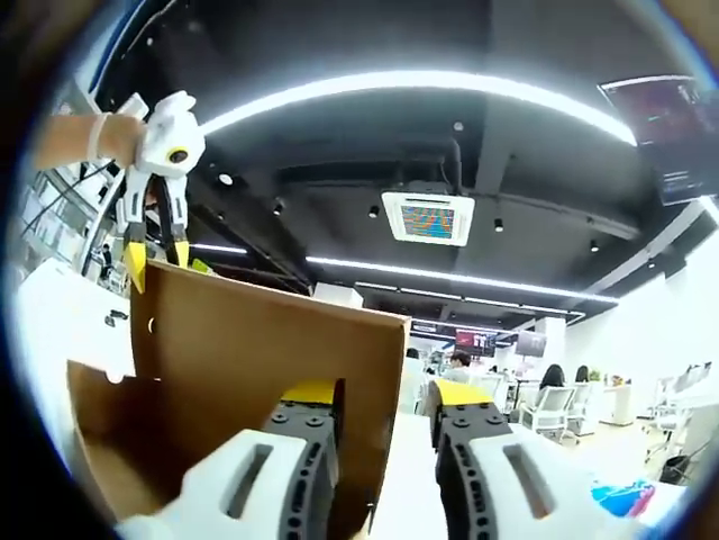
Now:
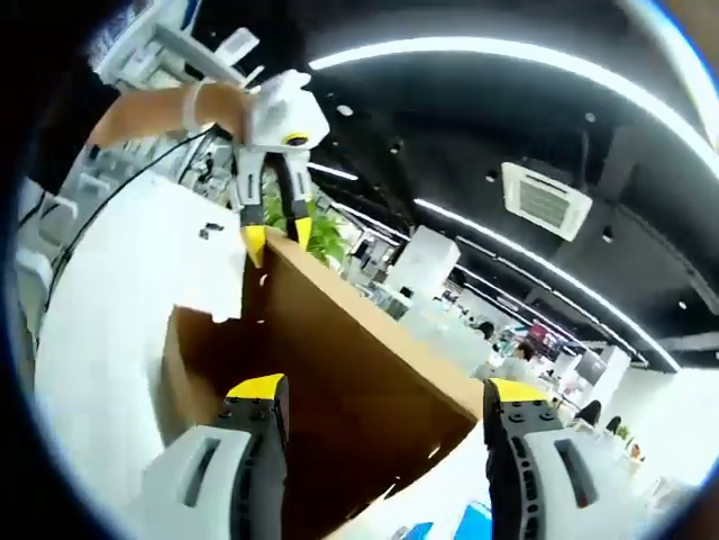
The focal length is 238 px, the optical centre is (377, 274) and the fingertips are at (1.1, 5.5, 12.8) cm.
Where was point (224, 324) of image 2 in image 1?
[120, 385]
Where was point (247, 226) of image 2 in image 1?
[130, 243]
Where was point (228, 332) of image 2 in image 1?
[127, 397]
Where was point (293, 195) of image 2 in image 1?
[172, 218]
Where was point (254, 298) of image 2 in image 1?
[144, 348]
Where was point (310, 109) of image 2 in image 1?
[191, 127]
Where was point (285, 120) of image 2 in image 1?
[170, 136]
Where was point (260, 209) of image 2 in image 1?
[144, 232]
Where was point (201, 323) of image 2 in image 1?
[97, 382]
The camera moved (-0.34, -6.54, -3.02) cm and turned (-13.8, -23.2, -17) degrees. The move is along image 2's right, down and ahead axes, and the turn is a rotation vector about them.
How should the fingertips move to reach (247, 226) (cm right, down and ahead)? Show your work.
Match in image 1: (130, 243)
Lens distortion: too large to triangulate
Depth by eye: about 21.0 cm
Right of the camera: about -13.0 cm
Down from the camera: about -4.8 cm
Offset = (right, down, depth) - fingertips = (-13.0, -4.8, 21.0) - (1.1, 5.5, 12.8) = (-14.1, -10.3, 8.2) cm
If I closed now, would that point be between the fingertips? no
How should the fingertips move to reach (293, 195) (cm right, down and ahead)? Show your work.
Match in image 1: (172, 218)
Lens distortion: too large to triangulate
Depth by eye: about 25.0 cm
Right of the camera: about -9.6 cm
Down from the camera: about -9.1 cm
Offset = (right, down, depth) - fingertips = (-9.6, -9.1, 25.0) - (1.1, 5.5, 12.8) = (-10.7, -14.6, 12.2) cm
If I closed now, would that point be between the fingertips? no
